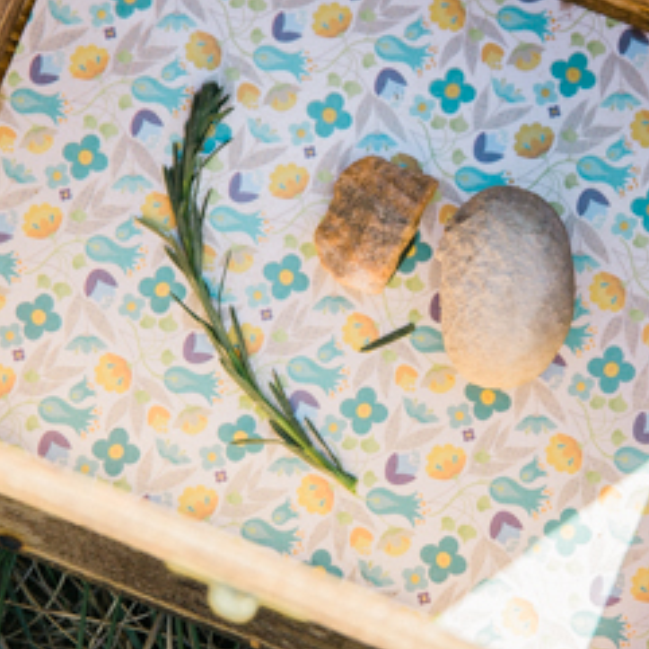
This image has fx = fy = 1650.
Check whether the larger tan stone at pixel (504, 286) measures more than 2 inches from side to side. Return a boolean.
False
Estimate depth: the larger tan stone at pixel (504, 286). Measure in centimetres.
Maybe 36.6 centimetres.
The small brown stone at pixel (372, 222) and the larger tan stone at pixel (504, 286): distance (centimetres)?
Just about 3.3 centimetres.
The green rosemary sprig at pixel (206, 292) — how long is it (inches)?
It measures roughly 3.7 inches.
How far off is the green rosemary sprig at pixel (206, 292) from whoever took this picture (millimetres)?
The green rosemary sprig at pixel (206, 292) sits about 376 millimetres away.
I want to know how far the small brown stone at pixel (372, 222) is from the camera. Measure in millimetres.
Depth: 373 millimetres.
